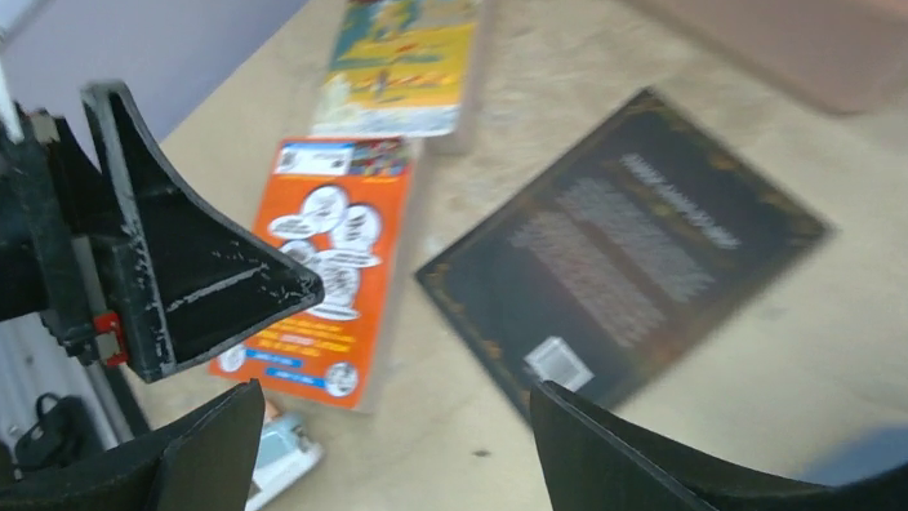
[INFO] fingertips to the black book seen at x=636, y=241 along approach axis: 178 millimetres.
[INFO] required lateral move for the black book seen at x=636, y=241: Right.
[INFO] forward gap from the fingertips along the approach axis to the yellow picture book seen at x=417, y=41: 362 millimetres.
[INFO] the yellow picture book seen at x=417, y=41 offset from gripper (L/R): Right: 16 millimetres.
